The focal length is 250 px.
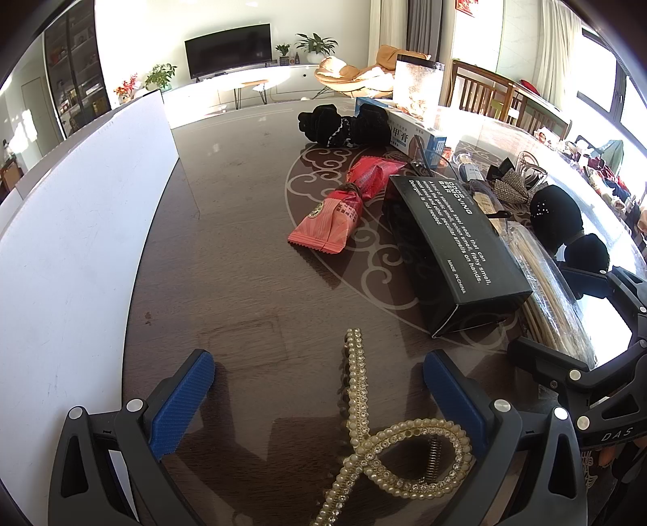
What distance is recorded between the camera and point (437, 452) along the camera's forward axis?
3.02 inches

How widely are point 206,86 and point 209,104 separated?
0.22 m

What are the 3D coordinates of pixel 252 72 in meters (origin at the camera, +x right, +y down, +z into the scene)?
(-0.620, -1.987, 1.718)

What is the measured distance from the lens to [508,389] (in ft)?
0.31

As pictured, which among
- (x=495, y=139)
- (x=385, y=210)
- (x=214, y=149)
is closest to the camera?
(x=385, y=210)

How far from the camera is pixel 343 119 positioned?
21.2 cm

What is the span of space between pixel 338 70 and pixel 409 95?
1.81 m

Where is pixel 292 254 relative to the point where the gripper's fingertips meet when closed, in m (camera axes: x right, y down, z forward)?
(-0.015, -0.049, 0.016)

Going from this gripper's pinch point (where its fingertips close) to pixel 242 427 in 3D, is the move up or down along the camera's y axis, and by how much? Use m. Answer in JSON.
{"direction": "down", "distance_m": 0.030}

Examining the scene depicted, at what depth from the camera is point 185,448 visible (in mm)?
81

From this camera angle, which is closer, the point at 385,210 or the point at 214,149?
the point at 385,210

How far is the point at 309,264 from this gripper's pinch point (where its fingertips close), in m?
0.04

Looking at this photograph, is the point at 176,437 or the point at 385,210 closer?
the point at 176,437

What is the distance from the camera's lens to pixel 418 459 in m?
0.08

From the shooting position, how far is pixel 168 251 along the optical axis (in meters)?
0.15

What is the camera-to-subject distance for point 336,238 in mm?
133

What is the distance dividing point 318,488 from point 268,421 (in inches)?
1.47

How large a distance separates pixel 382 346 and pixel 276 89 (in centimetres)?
268.3

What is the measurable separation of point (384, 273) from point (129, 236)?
6.69 inches

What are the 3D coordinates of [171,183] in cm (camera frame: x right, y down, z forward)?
(-14.8, -9.7, 20.8)

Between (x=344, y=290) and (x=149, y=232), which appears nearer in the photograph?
(x=344, y=290)

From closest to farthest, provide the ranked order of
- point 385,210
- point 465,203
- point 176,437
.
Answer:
point 176,437, point 465,203, point 385,210

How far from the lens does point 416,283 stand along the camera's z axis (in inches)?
4.94

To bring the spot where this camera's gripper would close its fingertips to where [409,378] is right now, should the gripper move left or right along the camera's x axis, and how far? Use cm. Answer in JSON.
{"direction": "right", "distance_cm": 4.3}

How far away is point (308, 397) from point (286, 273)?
0.225ft

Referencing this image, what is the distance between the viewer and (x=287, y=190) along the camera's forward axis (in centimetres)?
18.7

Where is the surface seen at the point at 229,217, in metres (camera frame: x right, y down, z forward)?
(-0.064, -0.045, 0.169)
